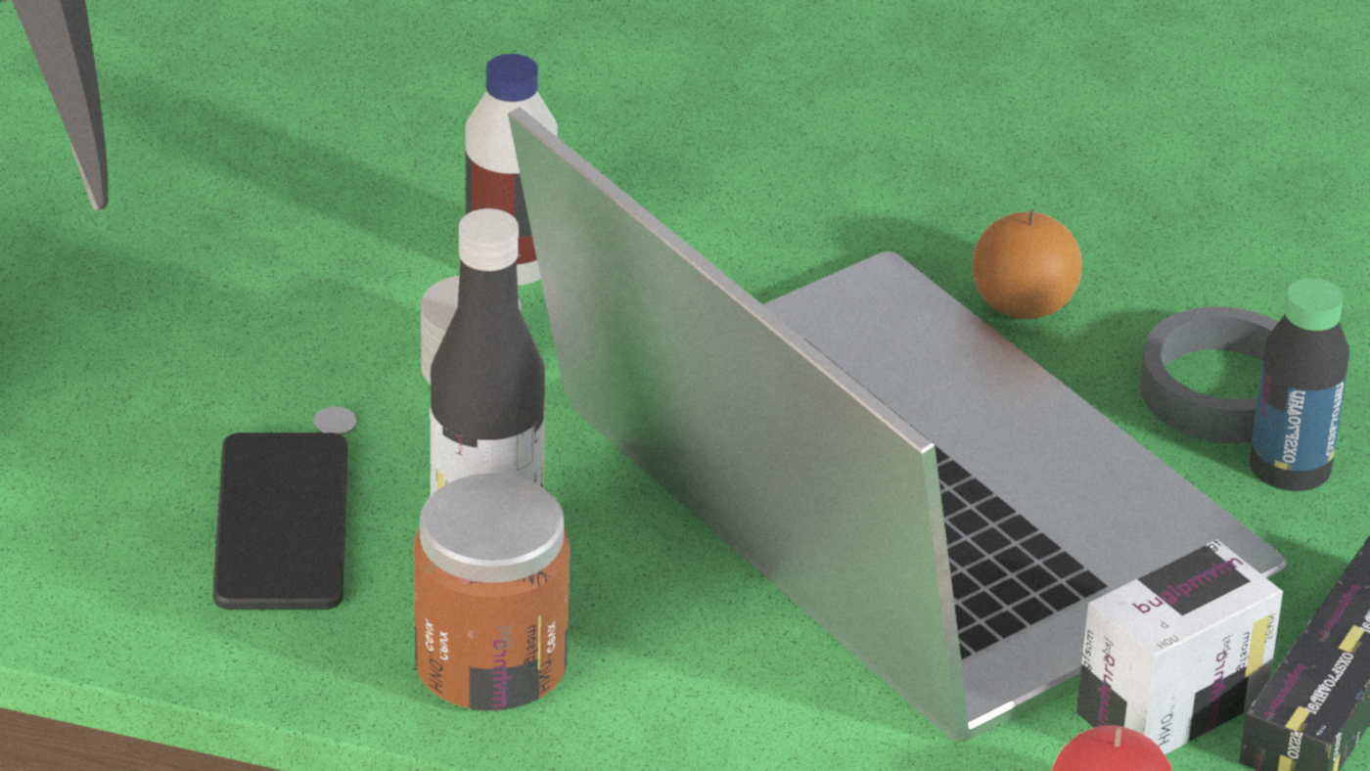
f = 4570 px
Operator: How far is the jar at 491,592 from me, looking through this camera?
(1) 2.32 meters (2) 4.95 meters
Robot: (1) 2.32 meters
Operator: Could you tell me how far apart the laptop at 851,461 and the jar at 491,592 really are?
(1) 0.39 meters (2) 0.20 meters
Robot: (2) 0.20 meters
Operator: The bottle at 1301,389 is how far from the camera?
(1) 1.41 meters (2) 2.50 meters
Robot: (2) 2.50 meters
Operator: Is the surface at 1200,432 out past 2 meters from the camera?
(1) Yes (2) No
Robot: (1) Yes
